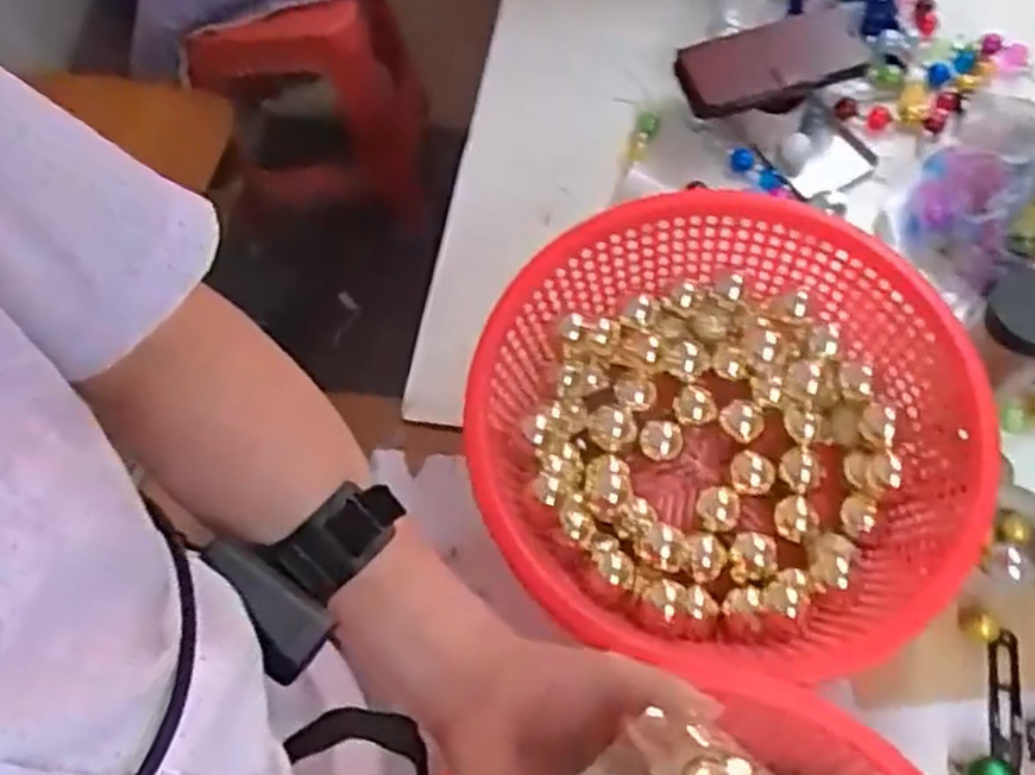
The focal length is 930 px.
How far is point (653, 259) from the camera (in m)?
0.647
